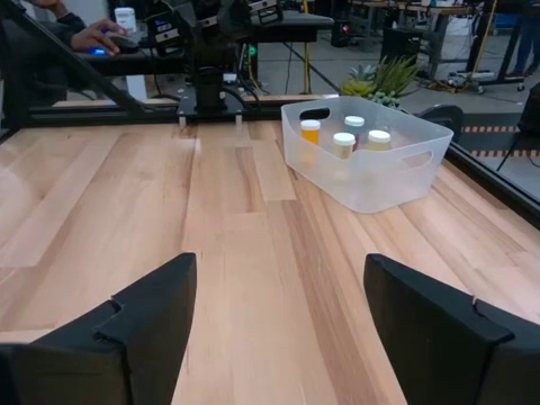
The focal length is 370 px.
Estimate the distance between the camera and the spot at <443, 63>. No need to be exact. Around 391 cm.
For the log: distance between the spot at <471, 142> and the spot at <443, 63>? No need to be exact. Just about 175 cm.
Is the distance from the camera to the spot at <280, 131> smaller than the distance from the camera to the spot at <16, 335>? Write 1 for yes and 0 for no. 0
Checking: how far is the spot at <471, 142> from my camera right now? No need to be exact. Its depth is about 258 cm.
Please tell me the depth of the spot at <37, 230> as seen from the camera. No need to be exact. I'd say 39 cm.
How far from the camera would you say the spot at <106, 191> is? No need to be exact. It's about 46 cm away.
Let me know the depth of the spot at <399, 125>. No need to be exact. The depth is 50 cm.
